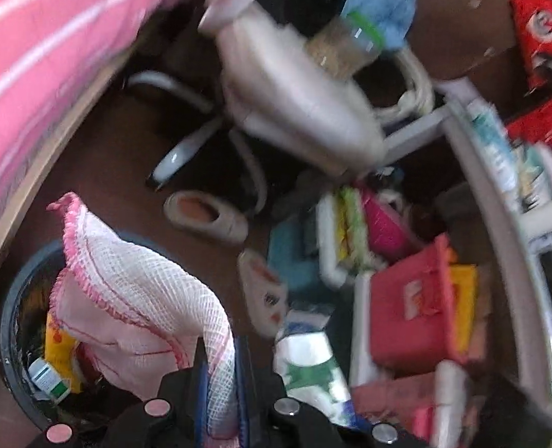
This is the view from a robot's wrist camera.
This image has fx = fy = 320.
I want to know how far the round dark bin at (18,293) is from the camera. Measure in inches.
9.4

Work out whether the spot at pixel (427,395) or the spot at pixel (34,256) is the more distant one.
spot at pixel (427,395)

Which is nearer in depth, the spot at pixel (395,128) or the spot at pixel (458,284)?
spot at pixel (458,284)

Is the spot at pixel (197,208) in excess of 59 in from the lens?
No

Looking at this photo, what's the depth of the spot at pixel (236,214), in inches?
35.5

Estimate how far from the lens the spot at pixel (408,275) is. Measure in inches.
25.4

